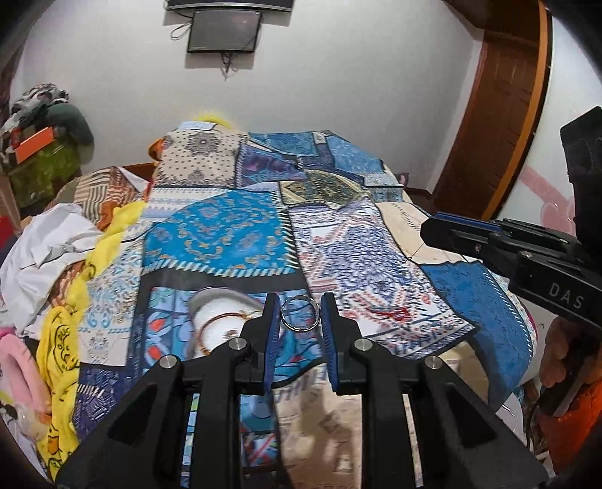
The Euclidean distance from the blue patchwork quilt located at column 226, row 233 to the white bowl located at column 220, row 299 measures 131 mm.
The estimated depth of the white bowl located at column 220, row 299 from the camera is 235 mm.
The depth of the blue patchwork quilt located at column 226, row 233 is 338 mm.
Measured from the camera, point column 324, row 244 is 343 mm away.
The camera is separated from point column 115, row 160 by 1141 mm.
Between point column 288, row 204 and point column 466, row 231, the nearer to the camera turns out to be point column 466, row 231.
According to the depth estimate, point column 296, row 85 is 1245 mm from the camera.
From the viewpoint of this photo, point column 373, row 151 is 1735 mm away.
